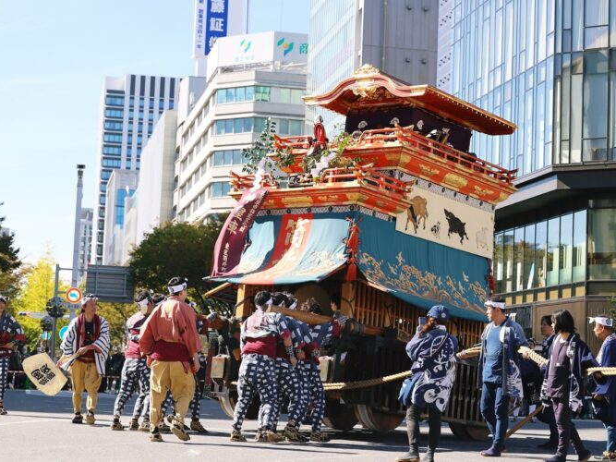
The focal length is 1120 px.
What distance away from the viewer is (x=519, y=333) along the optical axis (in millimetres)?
14748

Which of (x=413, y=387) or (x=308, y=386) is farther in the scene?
(x=308, y=386)

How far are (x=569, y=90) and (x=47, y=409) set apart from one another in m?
26.3

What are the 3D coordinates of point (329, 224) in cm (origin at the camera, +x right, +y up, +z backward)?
(36, 10, -1885)

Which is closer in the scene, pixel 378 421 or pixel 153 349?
pixel 153 349

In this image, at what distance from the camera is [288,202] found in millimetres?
19483

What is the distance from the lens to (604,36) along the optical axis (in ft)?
134

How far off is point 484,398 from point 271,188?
6435mm

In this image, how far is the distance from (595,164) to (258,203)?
23.3 metres

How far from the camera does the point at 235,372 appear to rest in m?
17.6

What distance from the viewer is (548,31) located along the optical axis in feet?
140

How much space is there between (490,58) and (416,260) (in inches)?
1174

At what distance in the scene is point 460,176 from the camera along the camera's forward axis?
2090 cm

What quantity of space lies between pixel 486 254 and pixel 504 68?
25723mm

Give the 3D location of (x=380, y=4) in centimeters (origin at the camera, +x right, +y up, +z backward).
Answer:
(452, 1423, -7034)

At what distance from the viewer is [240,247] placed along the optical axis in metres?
19.9

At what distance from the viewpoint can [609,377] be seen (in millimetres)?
14512

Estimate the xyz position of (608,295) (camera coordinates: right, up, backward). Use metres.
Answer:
(10.88, -2.33, -40.65)

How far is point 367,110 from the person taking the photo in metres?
22.2

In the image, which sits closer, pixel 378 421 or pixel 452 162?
pixel 378 421

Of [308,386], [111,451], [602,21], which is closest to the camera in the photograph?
[111,451]

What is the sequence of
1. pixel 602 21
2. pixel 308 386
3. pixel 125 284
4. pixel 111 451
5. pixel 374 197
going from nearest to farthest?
pixel 111 451 < pixel 308 386 < pixel 374 197 < pixel 602 21 < pixel 125 284

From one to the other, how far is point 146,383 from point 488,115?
33.0 ft
